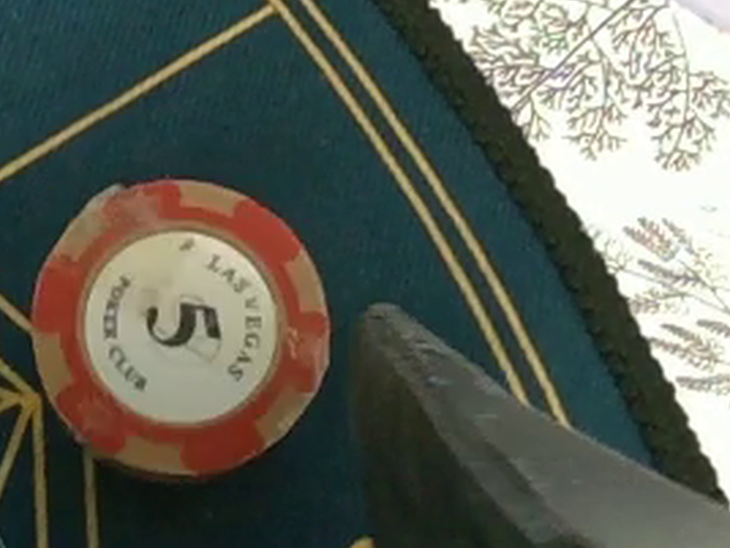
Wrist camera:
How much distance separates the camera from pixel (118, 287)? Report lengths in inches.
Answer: 6.3
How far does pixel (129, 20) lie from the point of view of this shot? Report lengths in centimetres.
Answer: 18.7
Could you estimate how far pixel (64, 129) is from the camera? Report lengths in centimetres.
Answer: 17.9
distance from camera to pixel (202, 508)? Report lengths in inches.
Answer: 6.6
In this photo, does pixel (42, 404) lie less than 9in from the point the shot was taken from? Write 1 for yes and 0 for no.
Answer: 1
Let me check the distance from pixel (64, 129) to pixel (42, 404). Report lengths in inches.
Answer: 1.7
